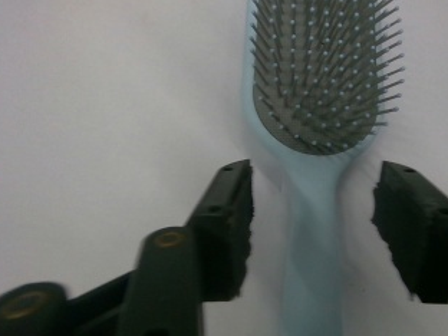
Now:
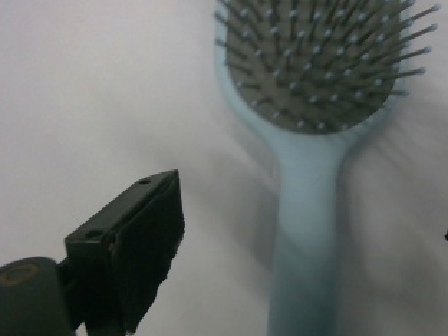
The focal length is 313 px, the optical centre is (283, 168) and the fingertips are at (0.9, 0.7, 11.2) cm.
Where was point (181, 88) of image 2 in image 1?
[209, 120]
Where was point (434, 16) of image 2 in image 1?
[401, 75]
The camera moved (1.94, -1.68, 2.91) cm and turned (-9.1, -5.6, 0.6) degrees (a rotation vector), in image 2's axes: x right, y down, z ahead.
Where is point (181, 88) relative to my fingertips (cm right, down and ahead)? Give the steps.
Same point in image 1: (209, 120)
Lens distortion: small
Without the rotation = (209, 120) rotated by (9.1, 5.6, -0.6) degrees = (238, 69)
Parallax in x = 238 - 181 = 57 px
Pixels from centre = 238 - 283 = -45 px
Depth = (focal length × move right - pixels from centre × move ahead) / parallax = (313 × 1.94 - (-45) × 2.91) / 57 = (607.22 - (-130.95)) / 57 = 738.17 / 57 = 13.0 cm
Right of the camera = (x - centre x) × depth / focal length = (181 - 283) × 13.0 / 313 = -4.2 cm
Down from the camera = (y - centre y) × depth / focal length = (88 - 168) × 13.0 / 313 = -3.3 cm
From the fingertips = (right, down, depth) - fingertips = (-4.2, -3.3, 13.0) - (0.9, 0.7, 11.2) = (-5.1, -4.0, 1.8) cm
Between the fingers? no
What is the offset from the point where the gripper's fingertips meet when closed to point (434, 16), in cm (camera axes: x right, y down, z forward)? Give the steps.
Same point in image 1: (401, 75)
Lens distortion: small
Without the rotation = (401, 75) rotated by (9.1, 5.6, -0.6) degrees = (445, 10)
Parallax in x = 445 - 434 = 11 px
Pixels from centre = 445 - 283 = 162 px
Depth = (focal length × move right - pixels from centre × move ahead) / parallax = (313 × 1.94 - 162 × 2.91) / 11 = (607.22 - 471.42) / 11 = 135.8 / 11 = 12.3 cm
Right of the camera = (x - centre x) × depth / focal length = (434 - 283) × 12.3 / 313 = 5.9 cm
Down from the camera = (y - centre y) × depth / focal length = (16 - 168) × 12.3 / 313 = -6.0 cm
From the fingertips = (right, down, depth) - fingertips = (5.9, -6.0, 12.3) - (0.9, 0.7, 11.2) = (5.0, -6.7, 1.1) cm
Between the fingers? no
